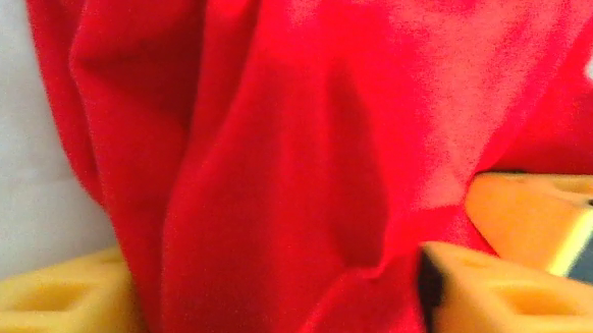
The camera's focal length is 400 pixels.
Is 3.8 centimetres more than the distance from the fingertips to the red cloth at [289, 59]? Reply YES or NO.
NO.
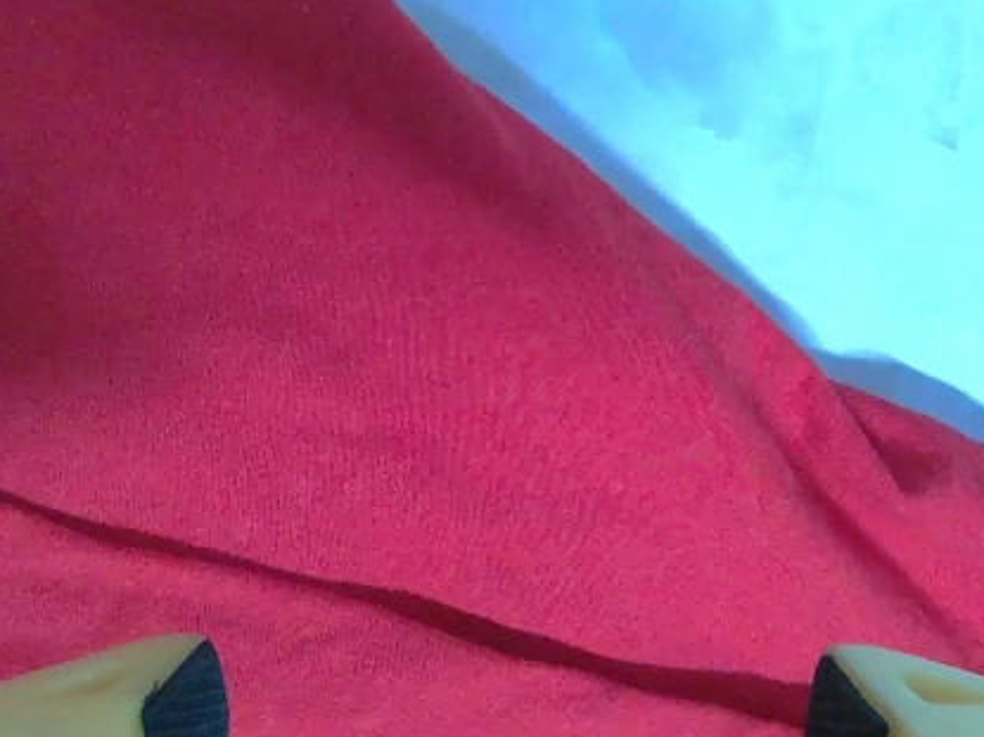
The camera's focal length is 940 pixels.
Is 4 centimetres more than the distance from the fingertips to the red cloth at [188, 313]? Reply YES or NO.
NO.
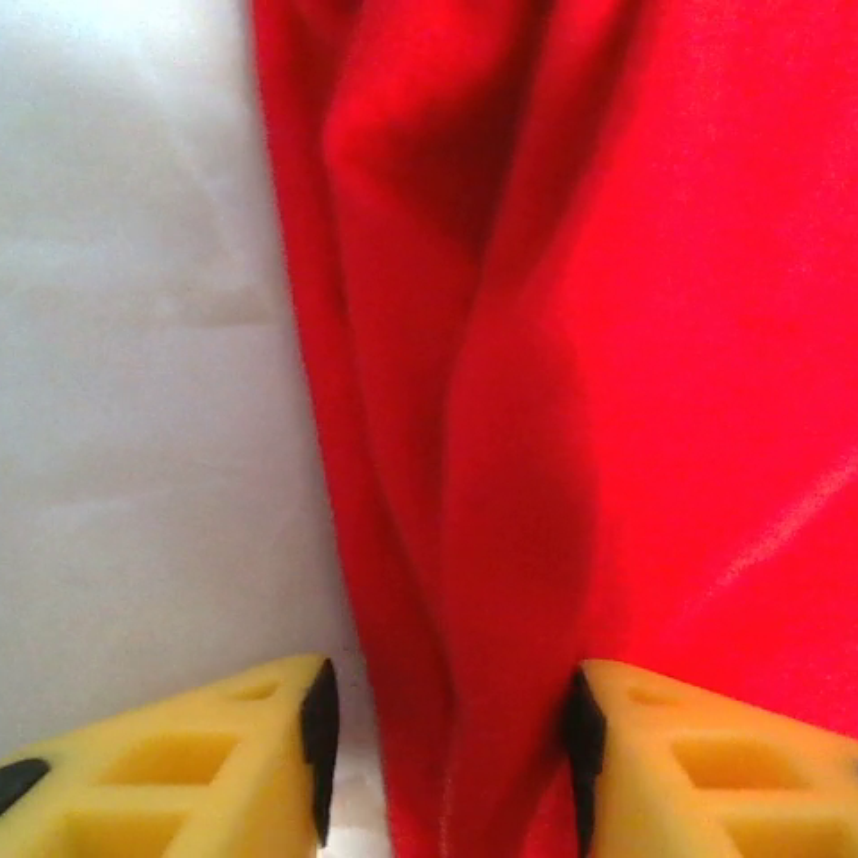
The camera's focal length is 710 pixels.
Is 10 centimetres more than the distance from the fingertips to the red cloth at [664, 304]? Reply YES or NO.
YES.
